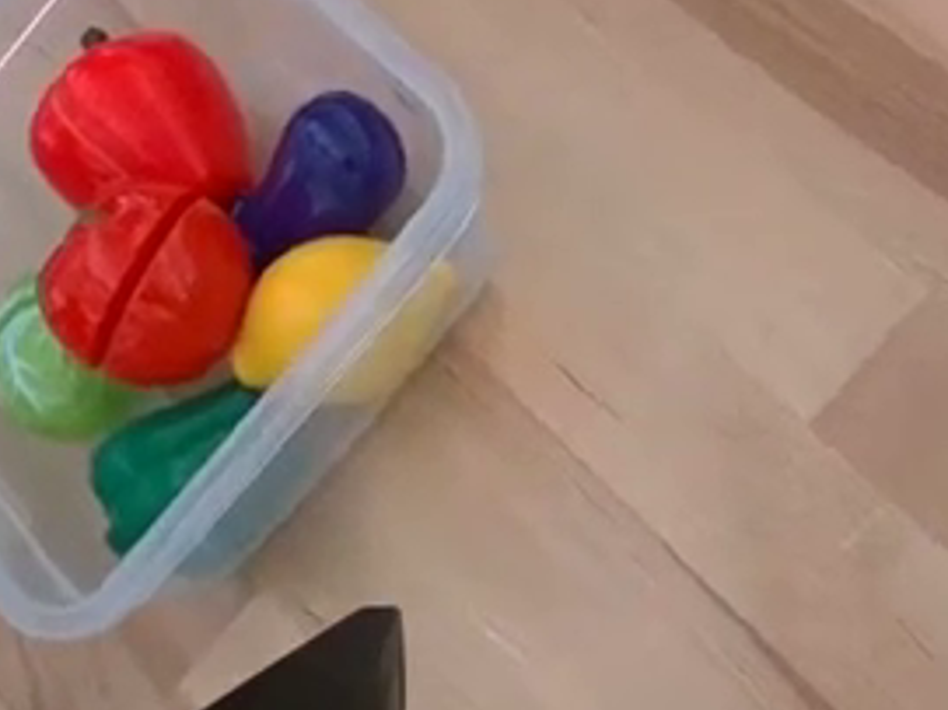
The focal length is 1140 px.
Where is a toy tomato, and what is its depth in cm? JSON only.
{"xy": [134, 124], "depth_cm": 30.9}
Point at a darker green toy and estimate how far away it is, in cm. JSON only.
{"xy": [152, 456], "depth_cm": 29.7}
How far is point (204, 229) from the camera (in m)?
0.289
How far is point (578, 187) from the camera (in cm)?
32.3
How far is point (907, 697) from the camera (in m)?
0.275
